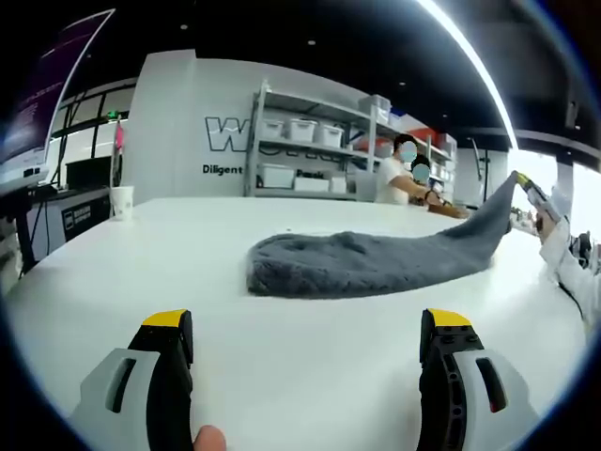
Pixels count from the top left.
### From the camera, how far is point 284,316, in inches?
6.0 in

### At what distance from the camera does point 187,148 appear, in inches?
82.2 in

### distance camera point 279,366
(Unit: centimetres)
10.0 cm

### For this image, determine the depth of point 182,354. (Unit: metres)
0.069 m

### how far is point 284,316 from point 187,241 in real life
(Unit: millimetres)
229 mm

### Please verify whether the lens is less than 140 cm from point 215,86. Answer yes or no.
No

